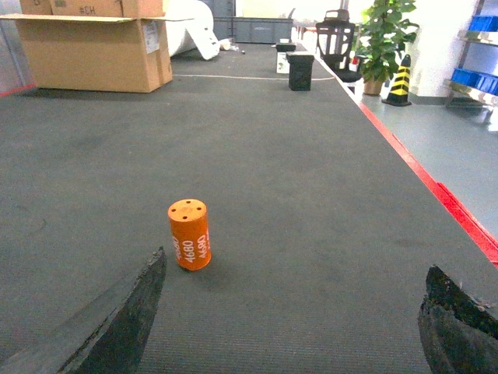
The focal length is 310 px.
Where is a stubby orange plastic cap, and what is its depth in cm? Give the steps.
Position in the image: (190, 233)
Edges: (185, 199), (198, 270)
Size in the image = sqrt((198 - 185)^2 + (270 - 199)^2) = 72 px
Physical size: about 9.1 cm
Distance from the camera = focal length * physical size / size in the image = 310 * 9.1 / 72 = 39.2 cm
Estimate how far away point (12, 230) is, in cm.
45.4
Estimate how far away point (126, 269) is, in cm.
39.0
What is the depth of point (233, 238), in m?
0.448
